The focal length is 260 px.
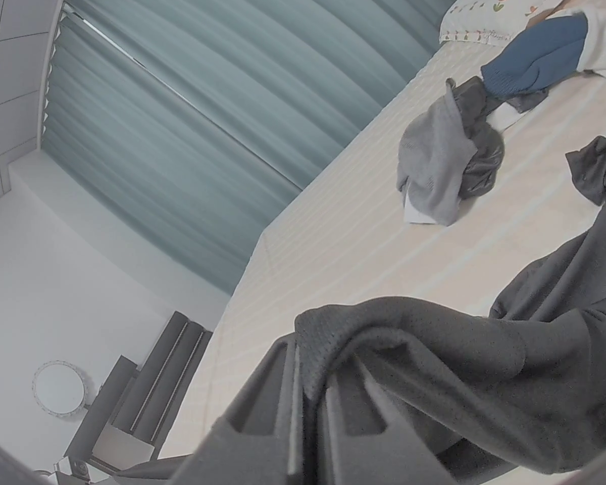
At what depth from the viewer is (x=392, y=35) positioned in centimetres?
110.0

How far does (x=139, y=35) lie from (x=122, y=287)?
2313 mm

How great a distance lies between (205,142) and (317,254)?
1402mm

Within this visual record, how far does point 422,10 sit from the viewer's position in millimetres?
1013

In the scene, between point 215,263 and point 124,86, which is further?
point 215,263

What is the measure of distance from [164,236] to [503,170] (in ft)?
8.963

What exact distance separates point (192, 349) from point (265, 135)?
206.7cm

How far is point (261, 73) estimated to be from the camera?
4.418 ft

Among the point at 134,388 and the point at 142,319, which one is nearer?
the point at 134,388

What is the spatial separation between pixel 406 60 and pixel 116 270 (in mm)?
2937

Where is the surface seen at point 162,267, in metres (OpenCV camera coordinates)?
(-1.456, 0.288, 2.549)

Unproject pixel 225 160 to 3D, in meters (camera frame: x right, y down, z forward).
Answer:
(-0.561, -0.582, 1.777)

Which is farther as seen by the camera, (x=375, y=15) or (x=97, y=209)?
(x=97, y=209)

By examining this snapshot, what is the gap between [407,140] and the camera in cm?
42.0

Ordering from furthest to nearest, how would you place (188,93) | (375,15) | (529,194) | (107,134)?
1. (107,134)
2. (188,93)
3. (375,15)
4. (529,194)

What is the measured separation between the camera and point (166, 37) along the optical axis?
1.246 metres

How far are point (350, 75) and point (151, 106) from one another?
4.710 ft

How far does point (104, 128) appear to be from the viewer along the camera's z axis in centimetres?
175.7

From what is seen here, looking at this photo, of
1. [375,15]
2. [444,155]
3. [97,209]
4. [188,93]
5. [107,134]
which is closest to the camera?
[444,155]

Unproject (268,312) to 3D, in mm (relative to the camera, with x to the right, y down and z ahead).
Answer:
(-107, 222, 821)

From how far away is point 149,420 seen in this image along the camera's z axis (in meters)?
1.777

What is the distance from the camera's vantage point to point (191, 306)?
257.3 cm

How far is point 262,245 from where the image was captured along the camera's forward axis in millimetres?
1518
